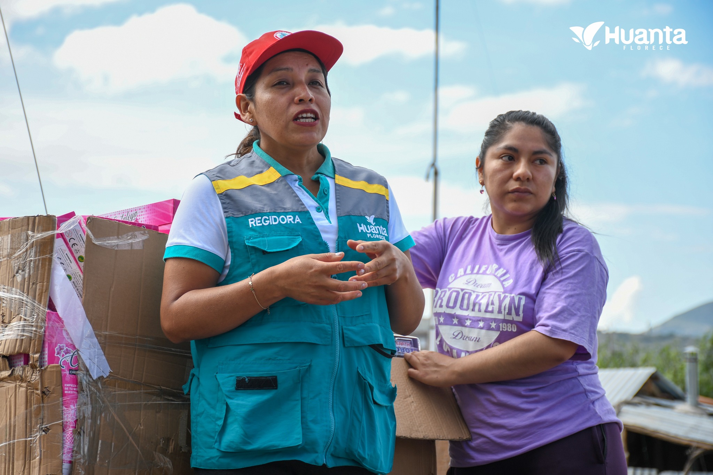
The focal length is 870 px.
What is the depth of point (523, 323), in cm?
199.4
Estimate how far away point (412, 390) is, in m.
2.04
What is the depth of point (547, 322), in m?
1.93
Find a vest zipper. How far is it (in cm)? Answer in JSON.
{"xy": [334, 372], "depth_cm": 158.7}
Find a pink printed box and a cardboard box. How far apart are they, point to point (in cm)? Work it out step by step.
Pink printed box: at (148, 214), depth ≈ 190.2 cm
Cardboard box: at (131, 303), depth ≈ 173.0 cm
Gap across the image ≈ 18.2 cm
Depth gap = 190.2 - 173.0 = 17.2 cm
Distance = √(gap across the image² + depth gap²) = √(18.2² + 17.2²) = 25.0 cm
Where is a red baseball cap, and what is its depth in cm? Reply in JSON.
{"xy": [284, 44], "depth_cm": 174.9}
